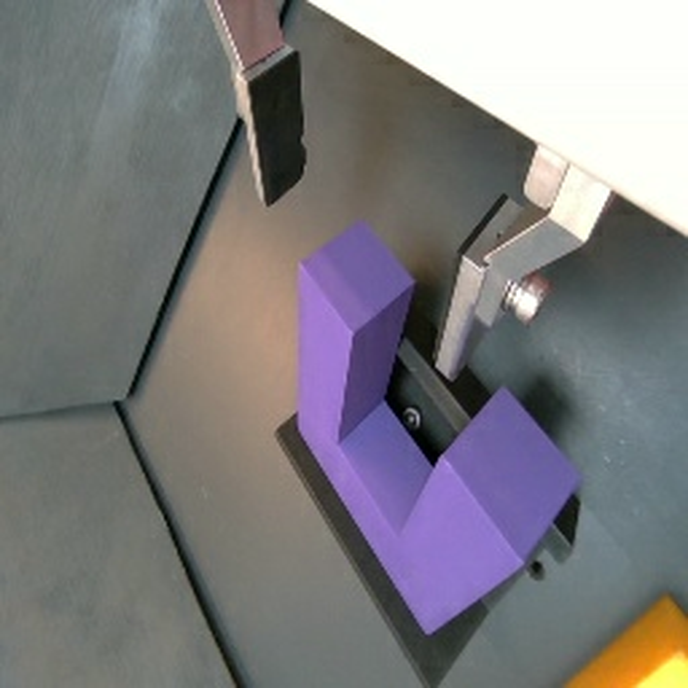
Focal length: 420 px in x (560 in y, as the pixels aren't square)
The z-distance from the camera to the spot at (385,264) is 152 mm.
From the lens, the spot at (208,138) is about 290 mm away.
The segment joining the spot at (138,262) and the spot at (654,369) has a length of 323 mm.
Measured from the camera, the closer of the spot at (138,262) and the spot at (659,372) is the spot at (659,372).
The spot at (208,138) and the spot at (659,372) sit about 277 mm from each other.
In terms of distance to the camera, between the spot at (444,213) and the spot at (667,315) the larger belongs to the spot at (444,213).
